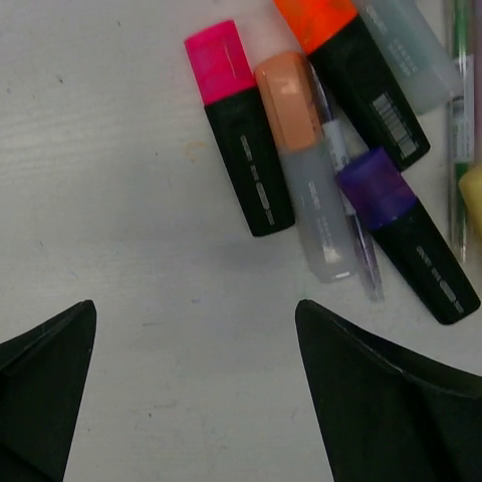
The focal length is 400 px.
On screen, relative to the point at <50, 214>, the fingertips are lower.
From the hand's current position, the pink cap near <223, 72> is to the right.
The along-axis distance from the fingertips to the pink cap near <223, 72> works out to 10.1 cm.
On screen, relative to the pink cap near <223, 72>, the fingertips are lower.
